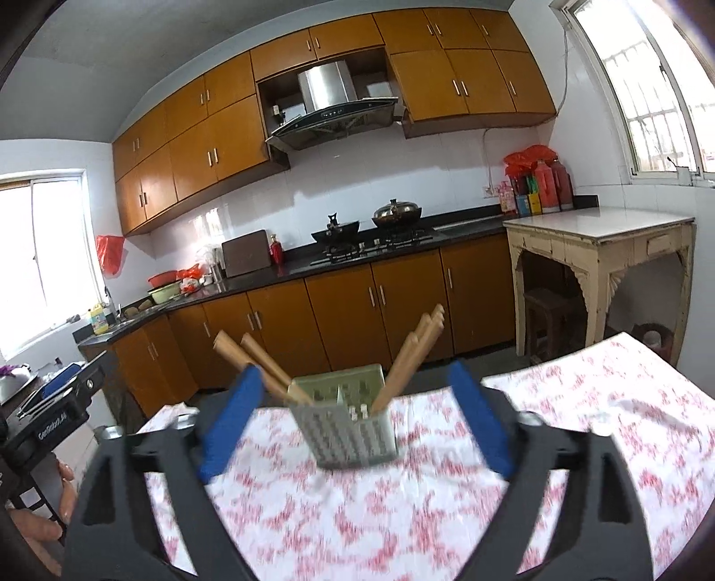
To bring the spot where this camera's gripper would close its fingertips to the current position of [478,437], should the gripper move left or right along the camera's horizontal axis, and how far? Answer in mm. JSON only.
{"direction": "right", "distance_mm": 44}

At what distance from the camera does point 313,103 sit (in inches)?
58.31

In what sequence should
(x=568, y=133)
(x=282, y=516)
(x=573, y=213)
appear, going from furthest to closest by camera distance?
(x=568, y=133)
(x=573, y=213)
(x=282, y=516)

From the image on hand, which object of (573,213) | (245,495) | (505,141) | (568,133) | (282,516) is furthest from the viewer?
(505,141)

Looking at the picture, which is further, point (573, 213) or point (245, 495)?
point (573, 213)

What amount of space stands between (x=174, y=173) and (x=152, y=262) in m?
1.052

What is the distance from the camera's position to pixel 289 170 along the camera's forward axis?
1.913 meters

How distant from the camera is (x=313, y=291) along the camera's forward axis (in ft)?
5.044

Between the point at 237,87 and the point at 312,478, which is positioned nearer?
the point at 312,478

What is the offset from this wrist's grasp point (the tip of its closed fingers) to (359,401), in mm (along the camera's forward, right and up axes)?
(257, 2, -127)

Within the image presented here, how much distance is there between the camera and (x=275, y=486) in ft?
1.106

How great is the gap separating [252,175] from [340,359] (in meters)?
1.416

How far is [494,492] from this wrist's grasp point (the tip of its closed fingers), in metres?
0.303

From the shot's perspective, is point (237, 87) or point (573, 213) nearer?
point (573, 213)

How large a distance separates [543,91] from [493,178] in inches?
33.12

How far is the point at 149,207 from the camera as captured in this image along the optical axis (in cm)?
169.9

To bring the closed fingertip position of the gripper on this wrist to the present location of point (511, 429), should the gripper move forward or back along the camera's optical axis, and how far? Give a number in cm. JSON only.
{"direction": "back", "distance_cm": 5.6}

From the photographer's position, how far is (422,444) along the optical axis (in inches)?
14.74

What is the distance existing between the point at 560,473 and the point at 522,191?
1.964 m

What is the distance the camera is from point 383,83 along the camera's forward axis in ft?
5.455

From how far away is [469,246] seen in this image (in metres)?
1.393

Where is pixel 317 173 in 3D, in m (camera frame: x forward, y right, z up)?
(1.905, -0.296, 0.866)

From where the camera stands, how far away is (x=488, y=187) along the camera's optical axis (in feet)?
5.923

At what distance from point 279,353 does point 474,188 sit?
5.882ft

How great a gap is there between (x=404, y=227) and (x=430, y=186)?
0.480 meters

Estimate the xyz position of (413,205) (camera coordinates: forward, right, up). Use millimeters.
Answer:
(1590, 338, 511)

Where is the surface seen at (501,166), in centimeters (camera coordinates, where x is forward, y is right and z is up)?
(174.8, 110.1, 94.7)
